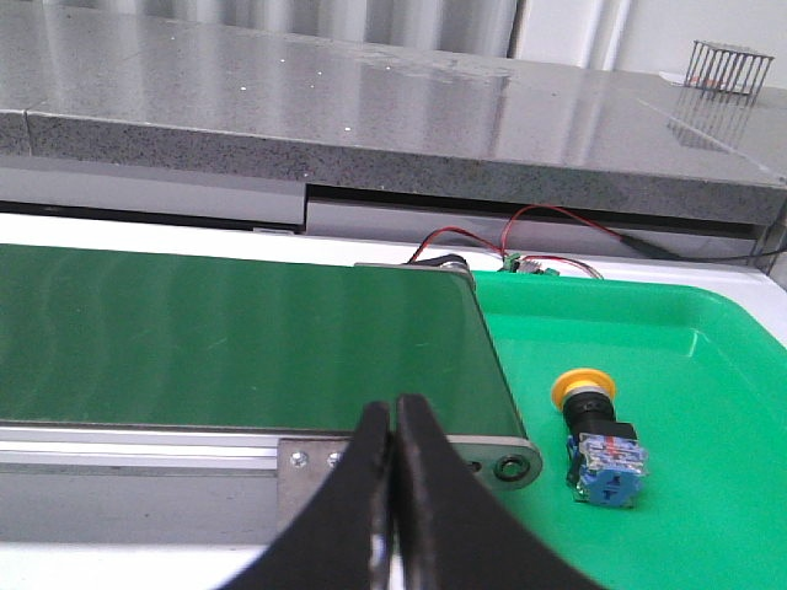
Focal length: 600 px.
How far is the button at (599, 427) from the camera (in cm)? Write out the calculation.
Real size ~ 8.2 cm
Edges: (588, 369), (614, 507)
Apparent size = sqrt((614 - 588)**2 + (507 - 369)**2) = 140 px
Depth = focal length * real size / apparent size = 600 * 8.2 / 140 = 35.1 cm
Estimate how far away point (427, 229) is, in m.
0.58
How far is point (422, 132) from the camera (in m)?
0.58
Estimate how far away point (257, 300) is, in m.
0.34
